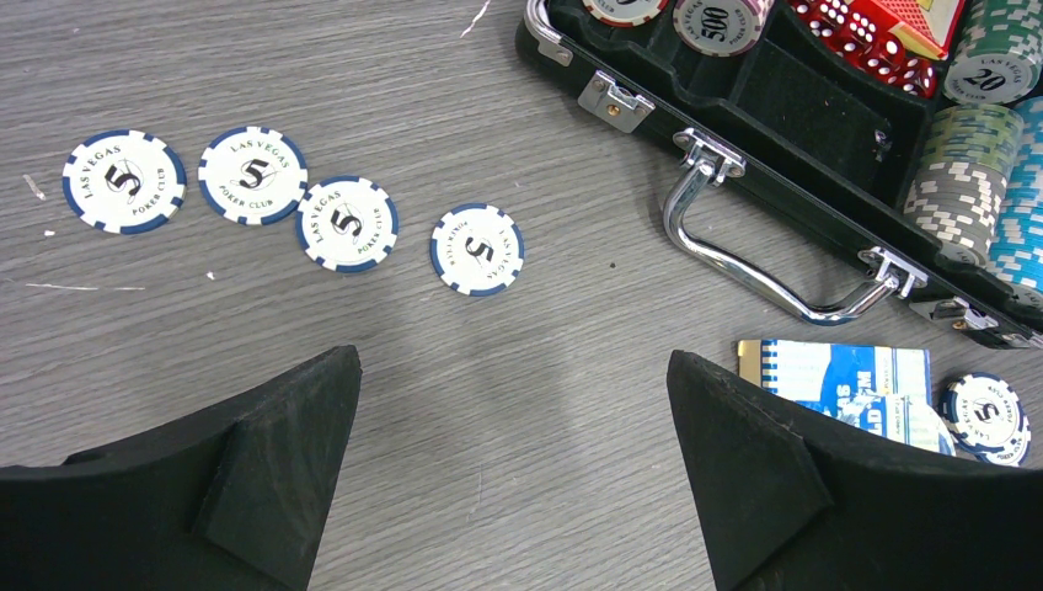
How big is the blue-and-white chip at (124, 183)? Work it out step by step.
Real span ≈ 3.9 cm
Edge pixels: (124, 131), (124, 233)
Apparent span = 233 − 131 = 102 px
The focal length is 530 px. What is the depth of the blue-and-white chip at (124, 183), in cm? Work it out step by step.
Distance = focal length × real span / apparent span = 530 × 3.9 / 102 = 20.3 cm
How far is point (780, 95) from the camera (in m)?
0.27
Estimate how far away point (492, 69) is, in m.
0.24
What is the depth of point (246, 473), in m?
0.09
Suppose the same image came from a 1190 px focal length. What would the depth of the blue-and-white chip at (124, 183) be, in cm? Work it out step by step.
Distance = focal length × real span / apparent span = 1190 × 3.9 / 102 = 45.5 cm
